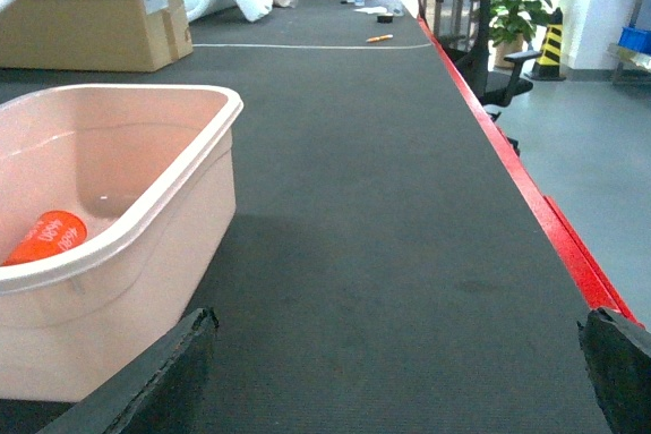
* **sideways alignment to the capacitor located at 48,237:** Left 11.8in
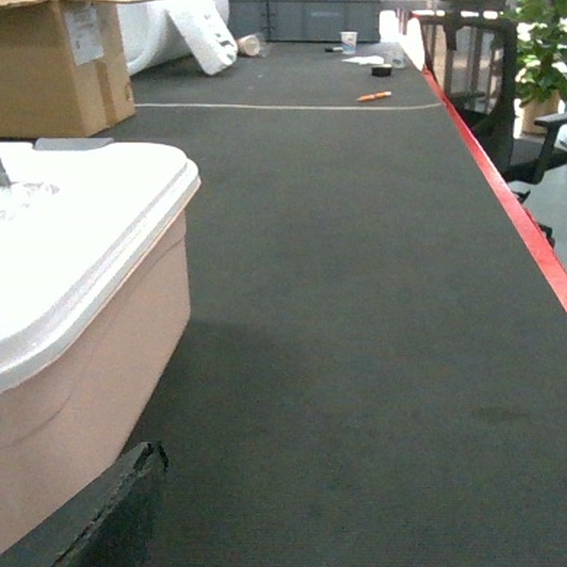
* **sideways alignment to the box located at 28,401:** Left 6.0in
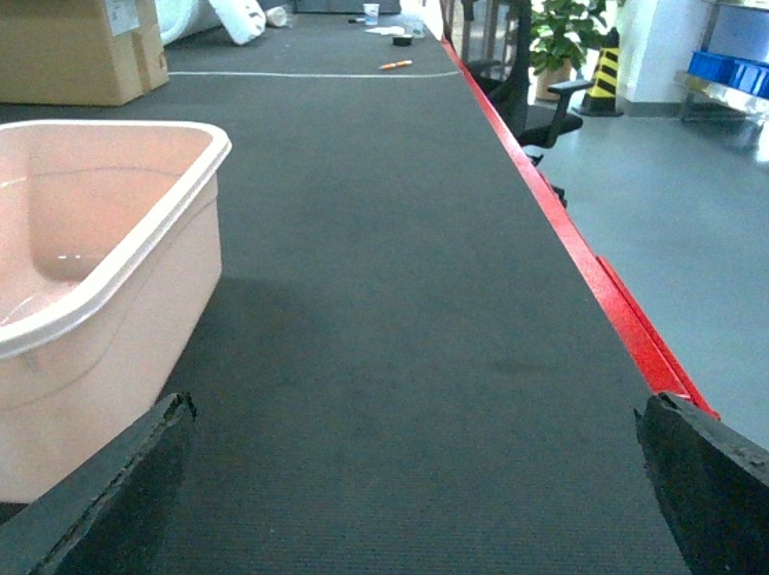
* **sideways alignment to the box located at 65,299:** Left 5.7in
